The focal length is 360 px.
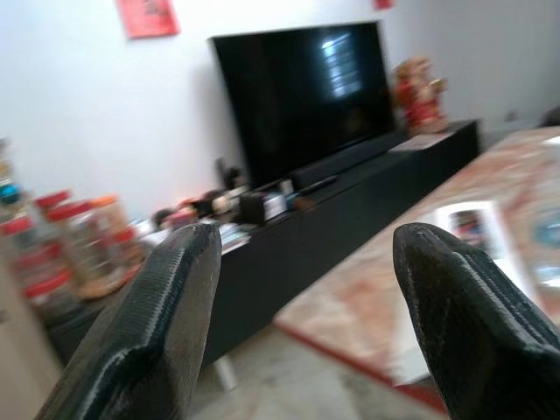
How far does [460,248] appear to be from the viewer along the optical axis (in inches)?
3.05

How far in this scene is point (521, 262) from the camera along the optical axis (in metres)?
0.38

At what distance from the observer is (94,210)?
3.166ft

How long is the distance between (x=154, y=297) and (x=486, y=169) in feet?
2.68

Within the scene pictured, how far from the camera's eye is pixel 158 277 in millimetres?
67

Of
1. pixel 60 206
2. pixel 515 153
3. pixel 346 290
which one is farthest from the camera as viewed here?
pixel 60 206

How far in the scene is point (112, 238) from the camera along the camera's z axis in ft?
3.34

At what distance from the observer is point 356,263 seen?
18.89 inches

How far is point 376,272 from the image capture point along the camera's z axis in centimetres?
44.5

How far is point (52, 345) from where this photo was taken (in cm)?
83.6

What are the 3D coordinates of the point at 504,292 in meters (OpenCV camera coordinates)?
(0.041, 0.015, 0.064)

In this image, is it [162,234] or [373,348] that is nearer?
[373,348]

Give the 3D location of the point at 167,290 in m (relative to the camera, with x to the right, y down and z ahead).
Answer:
(-0.020, 0.014, 0.064)

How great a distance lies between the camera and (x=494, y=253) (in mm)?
350

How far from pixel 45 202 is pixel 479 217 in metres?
1.07

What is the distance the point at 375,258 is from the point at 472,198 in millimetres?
242

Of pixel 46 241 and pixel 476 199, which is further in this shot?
pixel 46 241

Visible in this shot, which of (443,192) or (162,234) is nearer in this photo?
(443,192)

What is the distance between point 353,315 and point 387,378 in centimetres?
8.7

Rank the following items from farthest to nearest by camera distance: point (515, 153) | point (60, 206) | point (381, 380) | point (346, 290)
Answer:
1. point (60, 206)
2. point (515, 153)
3. point (346, 290)
4. point (381, 380)

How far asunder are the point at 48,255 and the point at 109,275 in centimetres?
15.9

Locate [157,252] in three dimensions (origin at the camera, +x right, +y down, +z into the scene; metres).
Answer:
(-0.027, 0.009, 0.077)

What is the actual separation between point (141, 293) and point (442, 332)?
0.203 ft
